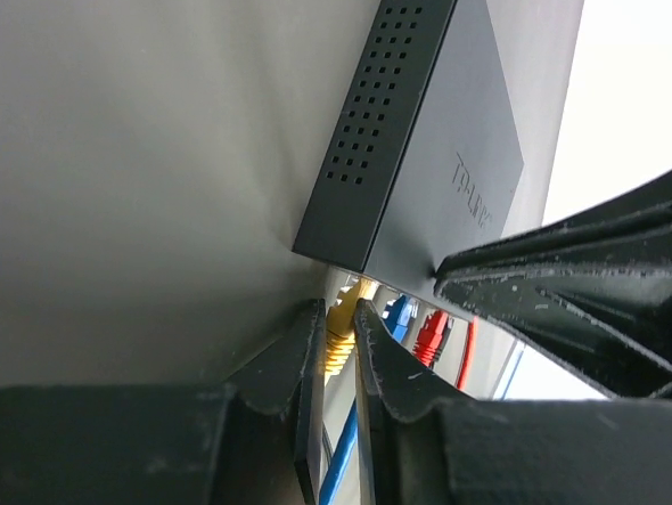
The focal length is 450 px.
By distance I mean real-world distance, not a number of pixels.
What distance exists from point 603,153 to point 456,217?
1.539 ft

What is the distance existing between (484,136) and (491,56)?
33 mm

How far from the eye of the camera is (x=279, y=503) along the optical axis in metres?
0.06

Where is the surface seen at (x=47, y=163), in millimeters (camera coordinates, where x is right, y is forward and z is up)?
(-49, 74, 15)

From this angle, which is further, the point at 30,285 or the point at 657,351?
the point at 657,351

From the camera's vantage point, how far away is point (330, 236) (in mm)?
135

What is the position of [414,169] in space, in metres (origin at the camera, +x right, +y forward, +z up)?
(0.024, 0.141, 0.027)

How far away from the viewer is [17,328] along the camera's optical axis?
0.08m

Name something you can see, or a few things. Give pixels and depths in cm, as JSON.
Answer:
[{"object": "red plug", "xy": [429, 336], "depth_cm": 24.1}, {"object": "yellow plug", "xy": [338, 341], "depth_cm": 15.0}, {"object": "blue plug", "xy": [396, 314], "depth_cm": 18.9}]

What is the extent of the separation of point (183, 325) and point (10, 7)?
0.231 ft

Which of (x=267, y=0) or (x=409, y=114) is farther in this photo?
(x=409, y=114)

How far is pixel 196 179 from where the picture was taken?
0.10 m

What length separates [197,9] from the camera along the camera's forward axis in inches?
3.59

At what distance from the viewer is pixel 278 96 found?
0.12m

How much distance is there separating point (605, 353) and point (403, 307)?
7.8cm

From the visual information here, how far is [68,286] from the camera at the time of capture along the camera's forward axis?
0.269ft

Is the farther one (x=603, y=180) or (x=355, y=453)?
(x=603, y=180)

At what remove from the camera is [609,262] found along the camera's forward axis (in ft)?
0.47
